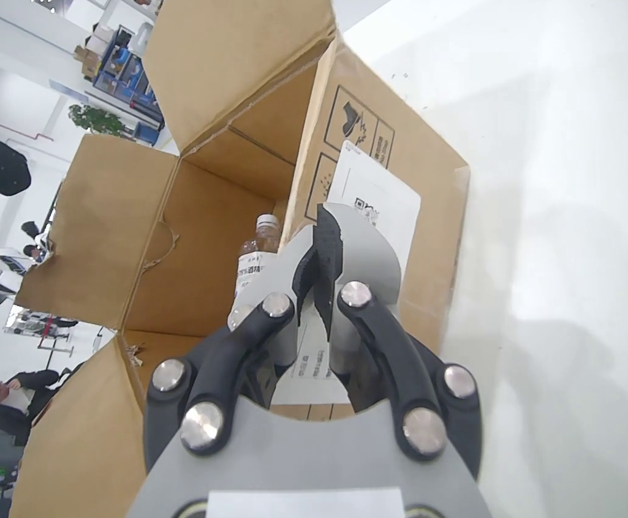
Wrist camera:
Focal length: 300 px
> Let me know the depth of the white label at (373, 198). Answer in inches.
5.9 inches
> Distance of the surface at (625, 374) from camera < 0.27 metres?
yes
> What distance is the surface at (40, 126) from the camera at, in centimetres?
495.9 centimetres
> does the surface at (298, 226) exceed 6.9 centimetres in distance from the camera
yes
